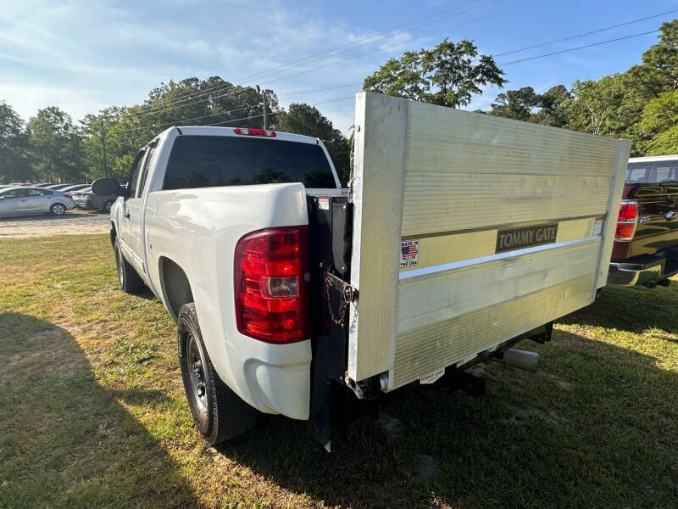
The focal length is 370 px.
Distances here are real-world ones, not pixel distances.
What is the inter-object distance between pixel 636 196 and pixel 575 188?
7.06 feet

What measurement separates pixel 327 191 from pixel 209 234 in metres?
1.13

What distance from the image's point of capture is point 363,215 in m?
1.40

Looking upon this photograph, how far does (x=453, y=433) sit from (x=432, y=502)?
0.62 metres

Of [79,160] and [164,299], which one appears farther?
[79,160]

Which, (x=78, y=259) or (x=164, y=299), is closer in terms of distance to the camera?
(x=164, y=299)

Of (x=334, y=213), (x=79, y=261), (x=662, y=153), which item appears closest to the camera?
(x=334, y=213)

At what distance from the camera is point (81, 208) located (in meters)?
22.5

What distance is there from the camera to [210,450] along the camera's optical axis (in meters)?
2.38

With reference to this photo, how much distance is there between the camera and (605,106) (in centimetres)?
3750

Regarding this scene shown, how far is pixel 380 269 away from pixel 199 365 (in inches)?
62.0

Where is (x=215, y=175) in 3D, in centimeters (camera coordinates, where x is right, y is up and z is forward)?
(-115, 74, 345)

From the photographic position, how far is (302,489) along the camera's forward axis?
209cm

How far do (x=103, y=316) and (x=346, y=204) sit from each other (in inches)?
182

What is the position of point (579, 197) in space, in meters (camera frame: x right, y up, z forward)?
(1.58, 0.38, 2.44)

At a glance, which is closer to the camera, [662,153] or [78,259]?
[78,259]

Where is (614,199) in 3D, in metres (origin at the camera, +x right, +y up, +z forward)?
(2.07, 0.41, 2.79)

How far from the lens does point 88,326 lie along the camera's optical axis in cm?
448

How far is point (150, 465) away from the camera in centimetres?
225

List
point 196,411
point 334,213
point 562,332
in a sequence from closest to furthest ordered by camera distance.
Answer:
point 334,213, point 196,411, point 562,332

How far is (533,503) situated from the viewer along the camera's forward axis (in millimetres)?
1977

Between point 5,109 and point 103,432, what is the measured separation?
83.1 meters

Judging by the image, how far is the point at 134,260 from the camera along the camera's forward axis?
430cm
